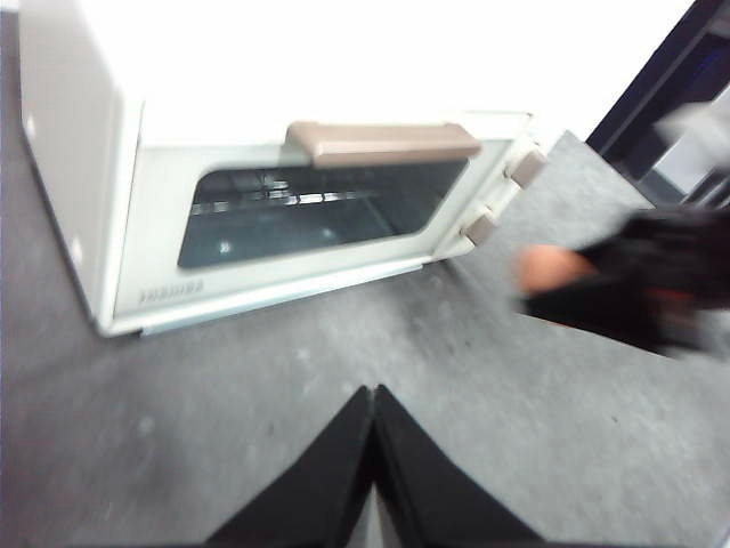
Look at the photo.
**Question:** Estimate how far the cream toaster oven near [236, 160] sits to the left or right of the gripper tips. [centimeters] Format: JSON Positive means left.
**Answer:** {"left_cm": 7.5}

**Question:** remaining fingertip advance to the cream toaster oven near [236, 160] (centimeters)? Format: JSON
**Answer:** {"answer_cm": 17.7}

**Question:** Tell me whether the hand should shift up or down, as the wrist camera sees it, to point at the cream toaster oven near [236, 160]. Format: JSON
**Answer:** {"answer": "up"}

